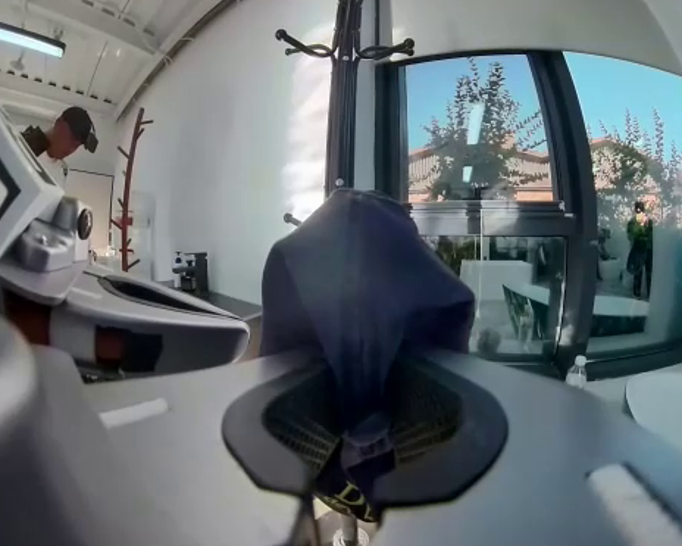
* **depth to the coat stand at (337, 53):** 0.292 m
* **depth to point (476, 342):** 0.813 m
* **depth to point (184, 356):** 0.112 m
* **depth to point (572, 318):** 0.553 m
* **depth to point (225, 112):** 0.848 m
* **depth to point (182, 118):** 1.073 m
